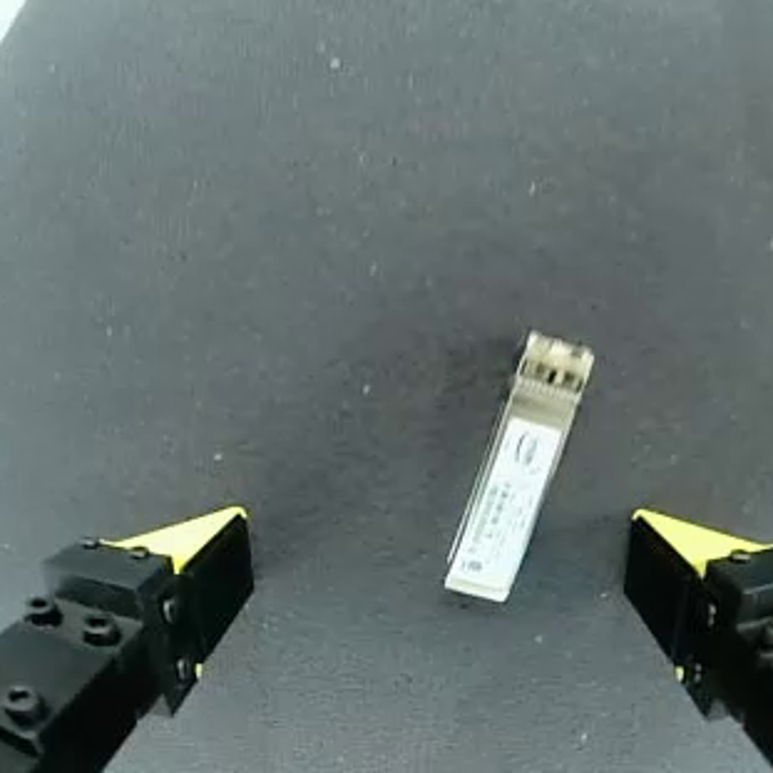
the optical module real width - 14 mm
